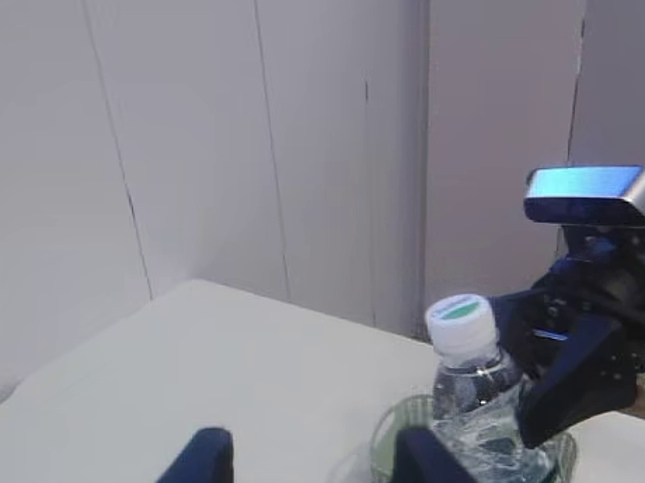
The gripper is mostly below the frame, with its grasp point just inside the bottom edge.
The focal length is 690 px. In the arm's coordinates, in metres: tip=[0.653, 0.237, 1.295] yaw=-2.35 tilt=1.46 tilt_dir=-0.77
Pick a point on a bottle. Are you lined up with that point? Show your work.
Bottle: pixel (488, 417)
Going straight down, the gripper lands: below the picture
Error right in the picture: about 0.086 m
Error up in the picture: about 0.202 m
Picture right, in the arm's axes = (cos(yaw), sin(yaw)) = (cos(-2.35), sin(-2.35)) = (-0.703, -0.711)
Picture up, in the arm's axes = (-sin(yaw), cos(yaw)) = (0.711, -0.703)
Move = error right * picture right + error up * picture up = 0.086 * (-0.703, -0.711) + 0.202 * (0.711, -0.703) = (0.083, -0.203) m
New position = tip + move = (0.653, 0.237) + (0.083, -0.203) = (0.736, 0.034) m
Length of the move = sqrt(0.083^2 + (-0.203)^2) = 0.219 m
Lined up (within 0.02 m)? 0.219 >= 0.02, so no
